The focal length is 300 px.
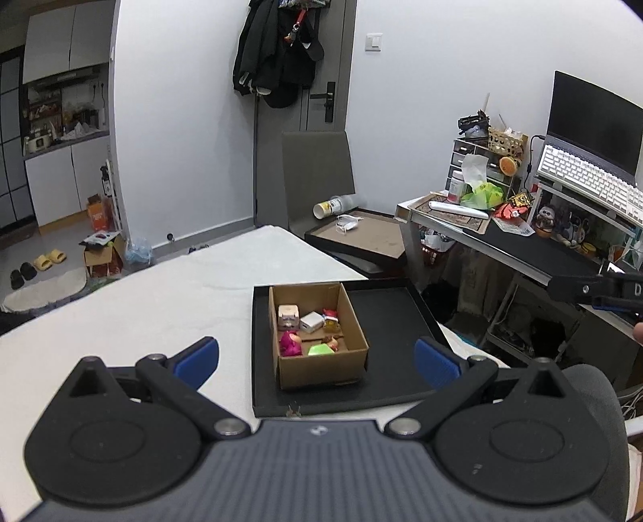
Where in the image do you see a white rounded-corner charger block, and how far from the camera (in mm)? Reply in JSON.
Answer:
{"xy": [312, 322], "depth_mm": 623}

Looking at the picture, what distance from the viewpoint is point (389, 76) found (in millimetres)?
1038

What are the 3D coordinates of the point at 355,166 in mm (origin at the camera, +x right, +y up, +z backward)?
(179, 480, -1345)

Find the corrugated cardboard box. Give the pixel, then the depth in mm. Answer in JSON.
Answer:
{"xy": [322, 368], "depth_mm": 482}

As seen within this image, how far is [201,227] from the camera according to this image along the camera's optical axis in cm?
187.0

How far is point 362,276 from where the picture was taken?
32.90 inches

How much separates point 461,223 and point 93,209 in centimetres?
235.2

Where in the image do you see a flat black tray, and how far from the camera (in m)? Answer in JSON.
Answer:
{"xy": [396, 321], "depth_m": 0.684}

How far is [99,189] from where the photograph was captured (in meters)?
2.12

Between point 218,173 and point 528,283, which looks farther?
point 218,173

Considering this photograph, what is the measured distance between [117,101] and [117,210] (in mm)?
699

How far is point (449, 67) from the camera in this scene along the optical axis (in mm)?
838

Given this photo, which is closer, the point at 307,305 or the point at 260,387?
the point at 260,387

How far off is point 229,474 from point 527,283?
97.2 cm

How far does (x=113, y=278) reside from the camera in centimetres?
143.1

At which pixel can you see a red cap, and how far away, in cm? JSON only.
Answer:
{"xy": [330, 317], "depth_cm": 63.5}

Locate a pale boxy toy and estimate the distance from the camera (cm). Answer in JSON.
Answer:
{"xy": [288, 317], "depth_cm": 60.4}

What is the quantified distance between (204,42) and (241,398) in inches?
70.15

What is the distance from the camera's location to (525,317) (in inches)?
33.74

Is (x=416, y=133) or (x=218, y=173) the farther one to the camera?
(x=218, y=173)

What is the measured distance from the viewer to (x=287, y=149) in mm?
1086

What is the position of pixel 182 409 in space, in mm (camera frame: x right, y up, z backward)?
(-34, -35, -63)
